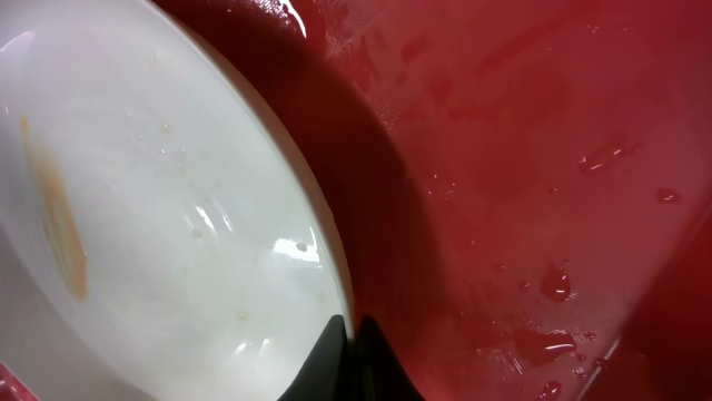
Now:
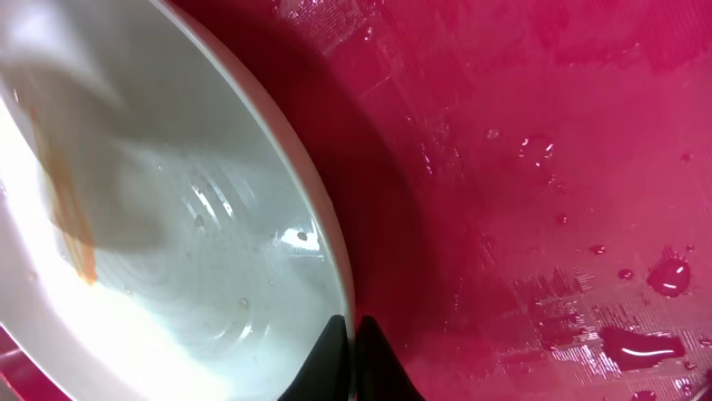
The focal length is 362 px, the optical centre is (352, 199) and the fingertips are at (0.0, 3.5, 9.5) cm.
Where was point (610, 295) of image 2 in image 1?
[515, 304]
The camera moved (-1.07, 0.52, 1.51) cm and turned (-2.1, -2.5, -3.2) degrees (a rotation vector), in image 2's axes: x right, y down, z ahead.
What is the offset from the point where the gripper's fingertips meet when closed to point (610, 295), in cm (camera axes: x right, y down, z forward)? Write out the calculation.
Same point in image 1: (515, 304)
Lens distortion: small
With the camera's turn undone = (515, 304) rotated by (2.1, 2.5, 3.2) degrees = (527, 301)
Disparity in x = 527 - 610 = -83 px
Pixels from centre = 527 - 352 = 175 px
Depth = (focal length * move right - pixels from centre * move ahead) / disparity = (362 * (-1.07) - 175 * 1.51) / (-83) = (-387.34 - 264.25) / (-83) = -651.59 / (-83) = 7.9 cm
Right of the camera = (x - centre x) * depth / focal length = (610 - 352) * 7.9 / 362 = 5.6 cm
Down from the camera = (y - centre y) * depth / focal length = (295 - 199) * 7.9 / 362 = 2.1 cm
Offset = (right, down, depth) - fingertips = (5.6, 2.1, 7.9) - (0.0, 3.5, 9.5) = (5.6, -1.4, -1.6) cm
Would closing now pinch that exact spot? no
